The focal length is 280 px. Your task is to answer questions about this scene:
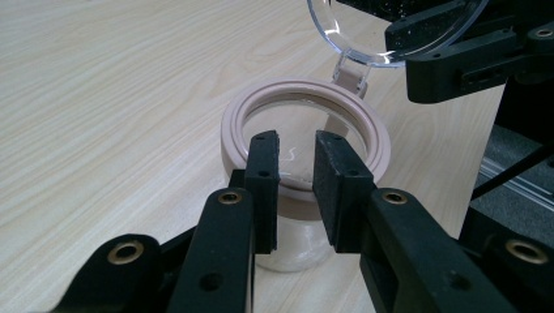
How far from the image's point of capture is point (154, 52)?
0.32m

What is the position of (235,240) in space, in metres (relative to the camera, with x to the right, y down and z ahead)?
(-0.009, 0.018, 0.060)

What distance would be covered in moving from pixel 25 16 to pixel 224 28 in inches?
9.19

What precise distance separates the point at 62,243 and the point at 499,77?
25.6 cm

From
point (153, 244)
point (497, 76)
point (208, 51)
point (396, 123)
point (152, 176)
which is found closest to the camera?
point (153, 244)

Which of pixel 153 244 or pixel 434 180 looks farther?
pixel 434 180

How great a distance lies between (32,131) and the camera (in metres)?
0.23

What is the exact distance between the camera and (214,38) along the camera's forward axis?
0.35 m

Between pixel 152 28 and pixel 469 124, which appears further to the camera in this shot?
pixel 152 28

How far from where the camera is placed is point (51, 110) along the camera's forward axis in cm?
24.9

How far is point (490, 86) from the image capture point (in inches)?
4.82

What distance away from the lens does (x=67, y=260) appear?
0.571 feet

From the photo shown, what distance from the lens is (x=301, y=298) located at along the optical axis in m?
0.17

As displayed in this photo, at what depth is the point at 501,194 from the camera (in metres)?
1.07

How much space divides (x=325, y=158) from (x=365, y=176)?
0.02 metres

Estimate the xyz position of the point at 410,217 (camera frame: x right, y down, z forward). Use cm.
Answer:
(3.2, 1.4, 6.7)

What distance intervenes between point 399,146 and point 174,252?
24.4cm

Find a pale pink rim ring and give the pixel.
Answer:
(235, 123)
